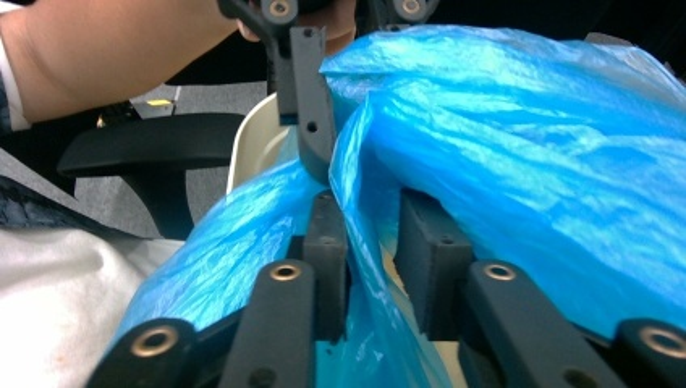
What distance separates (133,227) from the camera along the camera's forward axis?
1287 mm

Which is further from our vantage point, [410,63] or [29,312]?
[29,312]

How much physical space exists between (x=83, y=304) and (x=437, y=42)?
377 millimetres

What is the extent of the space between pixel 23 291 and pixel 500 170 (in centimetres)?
38.6

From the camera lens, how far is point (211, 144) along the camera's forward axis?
46.3cm

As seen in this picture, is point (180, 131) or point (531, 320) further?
point (180, 131)

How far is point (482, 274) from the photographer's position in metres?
0.07

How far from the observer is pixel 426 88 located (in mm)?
94

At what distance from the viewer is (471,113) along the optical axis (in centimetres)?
9.5

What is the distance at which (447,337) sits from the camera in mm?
80

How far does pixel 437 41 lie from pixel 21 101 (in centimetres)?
39.2

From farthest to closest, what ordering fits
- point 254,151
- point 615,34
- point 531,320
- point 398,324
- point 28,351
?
1. point 615,34
2. point 28,351
3. point 254,151
4. point 398,324
5. point 531,320

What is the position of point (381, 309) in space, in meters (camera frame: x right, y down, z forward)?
(0.010, 0.030, 0.090)

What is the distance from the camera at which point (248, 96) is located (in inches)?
60.94

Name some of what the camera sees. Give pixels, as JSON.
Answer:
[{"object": "film", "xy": [525, 138]}]

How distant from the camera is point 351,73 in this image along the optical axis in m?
0.12

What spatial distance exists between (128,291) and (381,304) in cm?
36.6

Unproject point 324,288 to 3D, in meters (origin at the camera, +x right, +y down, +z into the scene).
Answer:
(-0.004, 0.020, 0.075)
